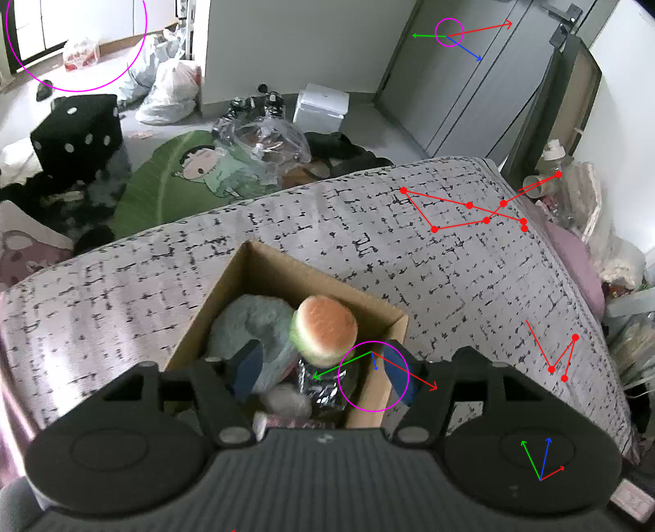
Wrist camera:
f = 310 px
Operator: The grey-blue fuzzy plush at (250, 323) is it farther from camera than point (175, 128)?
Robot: no
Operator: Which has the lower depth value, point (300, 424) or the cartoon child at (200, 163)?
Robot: point (300, 424)
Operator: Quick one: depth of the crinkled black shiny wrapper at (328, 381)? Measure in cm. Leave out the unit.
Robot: 23.6
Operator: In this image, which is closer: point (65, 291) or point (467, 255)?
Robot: point (65, 291)
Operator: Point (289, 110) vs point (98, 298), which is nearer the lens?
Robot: point (98, 298)
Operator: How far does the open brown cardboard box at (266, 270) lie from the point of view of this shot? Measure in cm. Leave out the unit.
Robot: 25.8
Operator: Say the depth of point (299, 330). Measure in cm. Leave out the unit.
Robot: 23.0
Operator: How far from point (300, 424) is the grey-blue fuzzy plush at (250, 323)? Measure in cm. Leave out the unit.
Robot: 9.1
